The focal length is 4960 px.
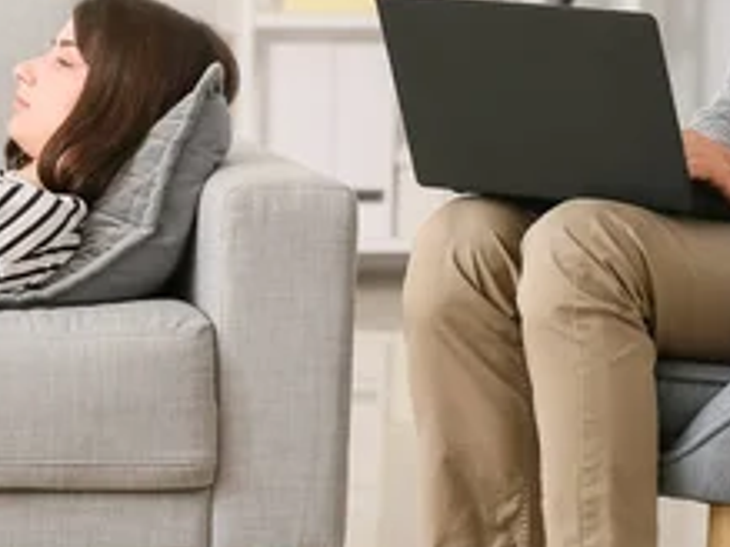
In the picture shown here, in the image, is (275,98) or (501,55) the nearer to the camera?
(501,55)

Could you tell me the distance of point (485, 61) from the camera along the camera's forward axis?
4.36 meters

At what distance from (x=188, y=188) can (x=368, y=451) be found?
2.16 meters

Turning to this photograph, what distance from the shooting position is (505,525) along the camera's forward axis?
4.47 m

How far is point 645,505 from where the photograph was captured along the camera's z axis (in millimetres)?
4256

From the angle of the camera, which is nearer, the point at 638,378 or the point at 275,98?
the point at 638,378

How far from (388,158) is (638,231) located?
5.85 m

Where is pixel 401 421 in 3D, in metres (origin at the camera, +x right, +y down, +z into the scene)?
(0.06, 0.23, 7.67)

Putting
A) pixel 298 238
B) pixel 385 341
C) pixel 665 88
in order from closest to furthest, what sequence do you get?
pixel 665 88 → pixel 298 238 → pixel 385 341

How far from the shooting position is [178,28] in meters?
5.29

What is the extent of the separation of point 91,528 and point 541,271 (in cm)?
78

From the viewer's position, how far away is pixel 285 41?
1012cm

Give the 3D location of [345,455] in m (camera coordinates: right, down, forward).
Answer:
(-0.02, 0.18, 5.04)

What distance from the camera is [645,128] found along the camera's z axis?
169 inches

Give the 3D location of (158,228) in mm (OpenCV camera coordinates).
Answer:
(-215, -47, 5145)

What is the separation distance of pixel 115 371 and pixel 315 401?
0.23 meters

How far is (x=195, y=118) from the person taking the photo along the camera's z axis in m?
5.19

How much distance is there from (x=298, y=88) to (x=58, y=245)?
16.5 feet

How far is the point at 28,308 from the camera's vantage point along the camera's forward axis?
5.07 metres

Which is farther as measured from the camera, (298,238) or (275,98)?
(275,98)

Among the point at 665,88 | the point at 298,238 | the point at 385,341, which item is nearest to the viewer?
the point at 665,88

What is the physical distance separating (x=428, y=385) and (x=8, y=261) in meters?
0.71

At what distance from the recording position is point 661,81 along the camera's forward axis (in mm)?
4266
